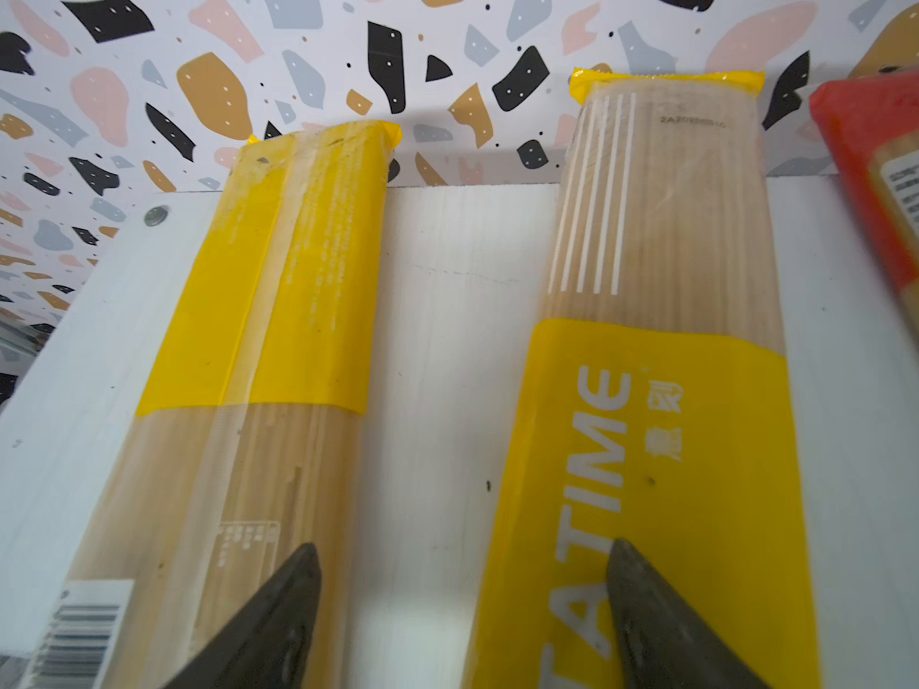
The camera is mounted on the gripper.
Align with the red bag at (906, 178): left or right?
To reach the red bag at (906, 178), the hand has to go right.
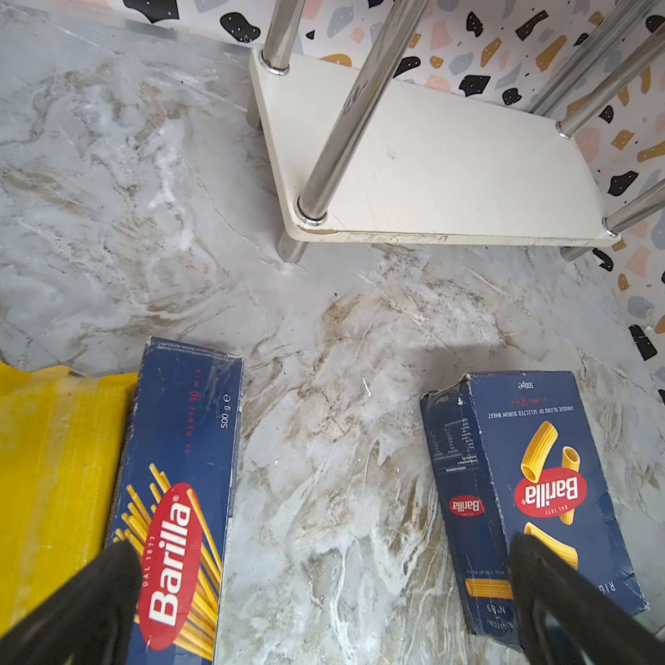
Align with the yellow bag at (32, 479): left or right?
To reach the yellow bag at (32, 479), the hand has to go left.
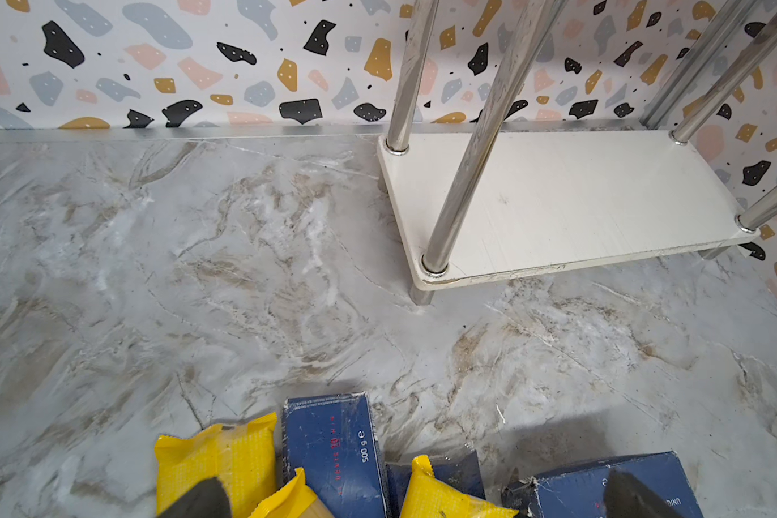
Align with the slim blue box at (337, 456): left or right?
To reach the slim blue box at (337, 456), the hand has to go left.
